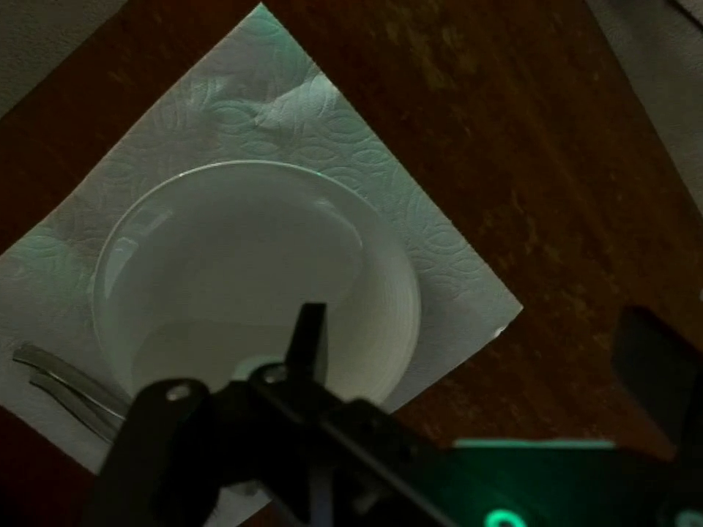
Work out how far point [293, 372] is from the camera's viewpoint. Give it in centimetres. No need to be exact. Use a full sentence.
Point [293, 372] lies at roughly 12 centimetres from the camera.

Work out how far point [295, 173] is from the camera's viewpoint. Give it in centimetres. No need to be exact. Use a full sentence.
Point [295, 173] lies at roughly 36 centimetres from the camera.

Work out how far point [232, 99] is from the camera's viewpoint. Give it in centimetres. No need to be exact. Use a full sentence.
Point [232, 99] lies at roughly 34 centimetres from the camera.

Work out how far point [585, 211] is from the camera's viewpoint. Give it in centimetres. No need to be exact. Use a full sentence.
Point [585, 211] lies at roughly 38 centimetres from the camera.

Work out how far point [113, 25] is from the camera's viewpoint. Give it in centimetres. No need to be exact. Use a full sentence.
Point [113, 25] lies at roughly 33 centimetres from the camera.

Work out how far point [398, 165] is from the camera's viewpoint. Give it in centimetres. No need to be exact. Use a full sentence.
Point [398, 165] lies at roughly 36 centimetres from the camera.

